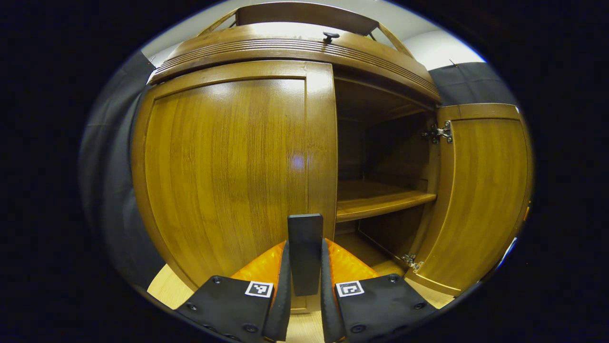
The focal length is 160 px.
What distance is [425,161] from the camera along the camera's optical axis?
0.270 meters

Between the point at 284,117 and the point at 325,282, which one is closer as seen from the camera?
the point at 325,282

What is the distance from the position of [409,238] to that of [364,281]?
1.279 feet

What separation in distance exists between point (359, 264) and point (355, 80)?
0.257m

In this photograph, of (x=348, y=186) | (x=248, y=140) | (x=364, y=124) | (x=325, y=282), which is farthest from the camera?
(x=364, y=124)

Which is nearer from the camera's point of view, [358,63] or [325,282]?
[325,282]

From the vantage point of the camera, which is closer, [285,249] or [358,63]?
[285,249]

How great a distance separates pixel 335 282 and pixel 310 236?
64mm

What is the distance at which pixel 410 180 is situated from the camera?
324mm

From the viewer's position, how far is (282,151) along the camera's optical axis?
159 millimetres

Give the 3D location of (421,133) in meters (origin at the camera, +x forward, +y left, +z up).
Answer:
(0.272, -0.281, 0.108)

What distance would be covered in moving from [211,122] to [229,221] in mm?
130

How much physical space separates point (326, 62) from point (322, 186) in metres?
0.187

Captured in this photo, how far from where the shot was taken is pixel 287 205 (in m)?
0.168

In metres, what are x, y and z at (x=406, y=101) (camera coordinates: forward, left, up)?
(0.217, -0.203, 0.159)

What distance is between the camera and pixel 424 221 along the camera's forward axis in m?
0.275

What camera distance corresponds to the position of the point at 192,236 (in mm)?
146

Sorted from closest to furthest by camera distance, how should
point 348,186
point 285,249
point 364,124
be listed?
point 285,249 → point 348,186 → point 364,124

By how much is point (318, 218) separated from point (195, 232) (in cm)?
15.9

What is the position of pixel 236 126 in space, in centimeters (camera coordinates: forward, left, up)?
(14.5, 7.1, 5.6)

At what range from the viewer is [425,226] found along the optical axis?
0.268m

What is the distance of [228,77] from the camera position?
129mm

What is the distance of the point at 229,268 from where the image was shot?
0.519 ft
